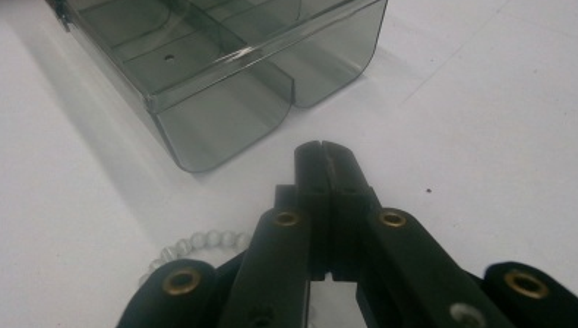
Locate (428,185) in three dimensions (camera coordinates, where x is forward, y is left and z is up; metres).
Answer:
(0.136, -0.060, -0.009)

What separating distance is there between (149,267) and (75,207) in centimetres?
4.6

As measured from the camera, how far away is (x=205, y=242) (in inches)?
4.80

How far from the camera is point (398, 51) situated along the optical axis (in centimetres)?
19.5

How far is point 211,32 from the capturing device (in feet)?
0.72

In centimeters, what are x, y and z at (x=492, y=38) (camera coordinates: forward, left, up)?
(20.5, -13.5, 8.3)

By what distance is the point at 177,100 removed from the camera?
107 mm

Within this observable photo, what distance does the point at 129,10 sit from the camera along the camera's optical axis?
0.741 ft

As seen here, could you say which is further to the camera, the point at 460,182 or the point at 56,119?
the point at 56,119

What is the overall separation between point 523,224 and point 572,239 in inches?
0.71

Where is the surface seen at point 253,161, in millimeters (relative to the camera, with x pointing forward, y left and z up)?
(145, 16, 1)

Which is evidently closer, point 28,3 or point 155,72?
point 155,72

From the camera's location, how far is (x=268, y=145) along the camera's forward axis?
0.15m

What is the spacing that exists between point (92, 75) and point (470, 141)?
206mm

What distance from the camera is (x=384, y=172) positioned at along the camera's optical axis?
141mm

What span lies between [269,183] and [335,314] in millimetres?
57

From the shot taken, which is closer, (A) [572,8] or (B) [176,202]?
(B) [176,202]

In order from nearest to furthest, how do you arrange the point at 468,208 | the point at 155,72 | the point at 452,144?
1. the point at 468,208
2. the point at 452,144
3. the point at 155,72

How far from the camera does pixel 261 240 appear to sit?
0.215ft

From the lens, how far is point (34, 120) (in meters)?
0.16

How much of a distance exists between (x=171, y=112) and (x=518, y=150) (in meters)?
0.15

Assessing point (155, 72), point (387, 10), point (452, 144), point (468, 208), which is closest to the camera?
point (468, 208)

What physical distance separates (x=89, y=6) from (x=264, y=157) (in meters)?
0.18
